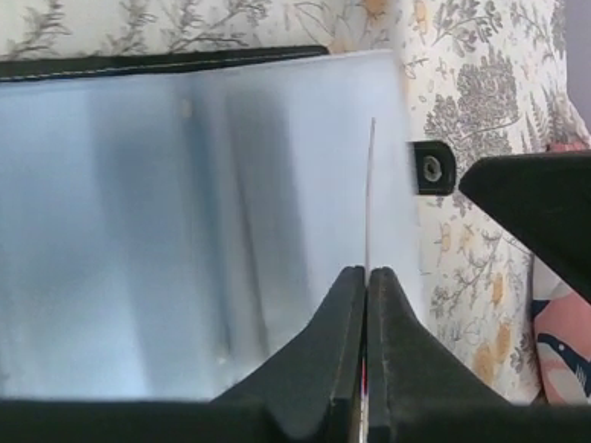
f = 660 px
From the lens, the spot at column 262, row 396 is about 78 mm away.
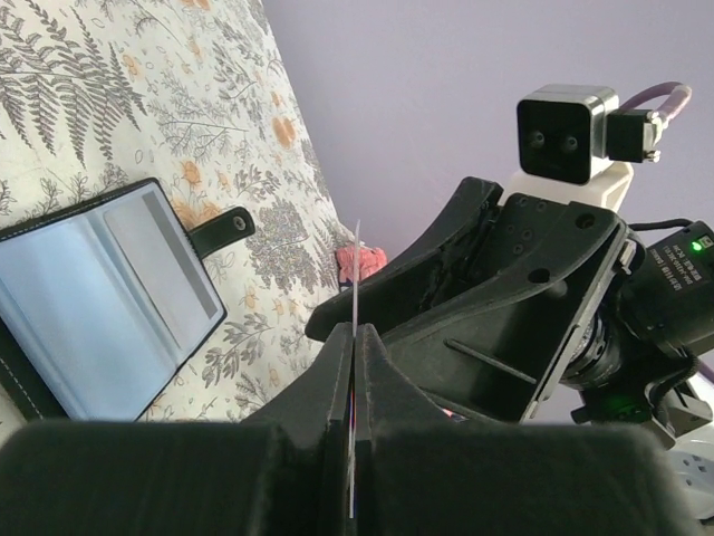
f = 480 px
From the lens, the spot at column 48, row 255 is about 209 mm away.
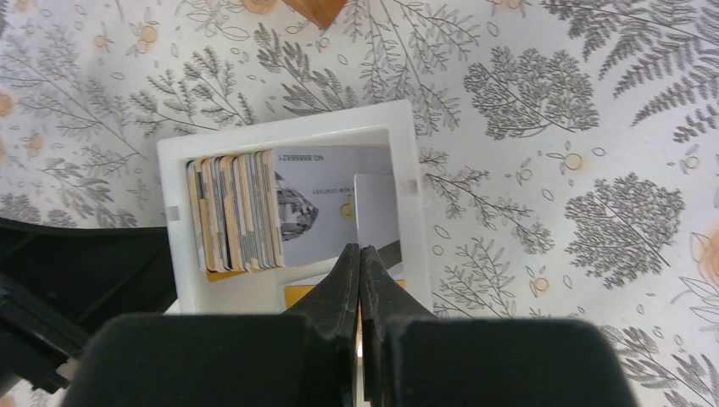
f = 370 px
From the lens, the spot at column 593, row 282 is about 205 mm away.
